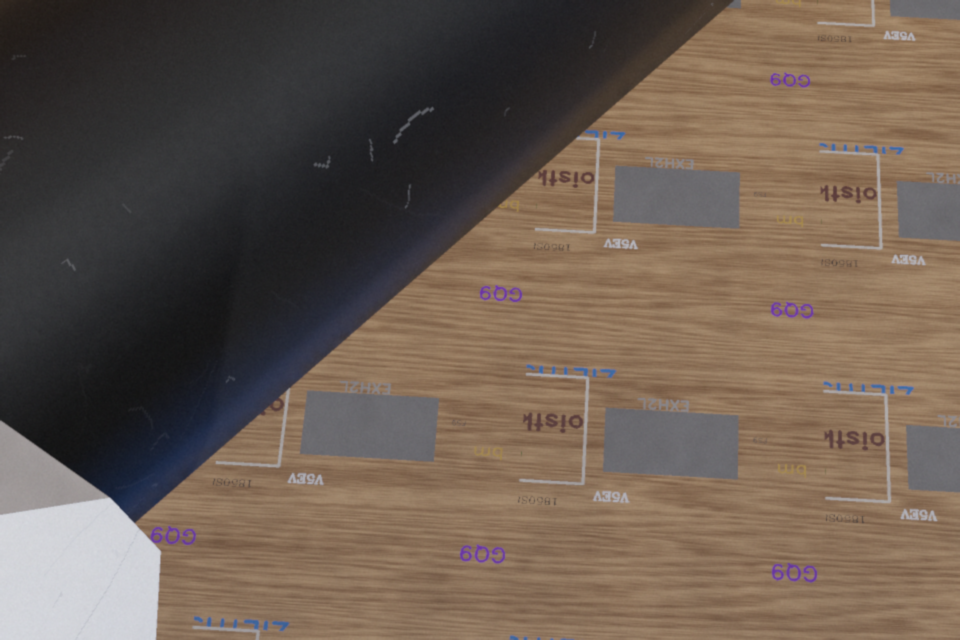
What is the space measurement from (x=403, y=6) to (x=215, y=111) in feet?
0.148

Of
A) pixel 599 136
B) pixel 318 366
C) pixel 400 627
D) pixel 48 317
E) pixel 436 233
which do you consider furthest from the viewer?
pixel 599 136

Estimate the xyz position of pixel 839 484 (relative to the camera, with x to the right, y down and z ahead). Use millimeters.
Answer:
(247, 113, 1618)

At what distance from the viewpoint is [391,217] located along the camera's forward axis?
0.364m

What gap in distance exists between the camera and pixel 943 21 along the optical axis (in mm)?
1838

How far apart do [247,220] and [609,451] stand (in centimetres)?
130.6

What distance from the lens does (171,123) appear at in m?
0.329

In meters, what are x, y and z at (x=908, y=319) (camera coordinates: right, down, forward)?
(0.307, 0.000, 1.690)

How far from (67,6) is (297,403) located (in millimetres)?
1317

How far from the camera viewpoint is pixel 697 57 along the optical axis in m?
1.817

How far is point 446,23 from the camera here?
37.3cm

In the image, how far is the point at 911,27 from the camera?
1834 mm

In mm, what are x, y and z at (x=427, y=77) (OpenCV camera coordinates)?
(-8, -38, 368)

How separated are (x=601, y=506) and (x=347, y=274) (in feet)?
4.139

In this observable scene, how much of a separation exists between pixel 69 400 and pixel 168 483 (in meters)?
0.038

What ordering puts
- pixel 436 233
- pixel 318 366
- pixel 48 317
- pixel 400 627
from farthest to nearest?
pixel 318 366 > pixel 400 627 > pixel 436 233 > pixel 48 317

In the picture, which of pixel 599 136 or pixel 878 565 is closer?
pixel 878 565

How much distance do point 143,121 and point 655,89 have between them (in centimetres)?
149.2

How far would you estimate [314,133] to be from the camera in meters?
0.347

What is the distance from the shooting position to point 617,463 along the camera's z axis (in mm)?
1626

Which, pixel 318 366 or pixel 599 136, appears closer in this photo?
pixel 318 366

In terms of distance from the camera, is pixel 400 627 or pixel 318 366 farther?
pixel 318 366

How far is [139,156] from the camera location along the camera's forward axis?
32.3 cm
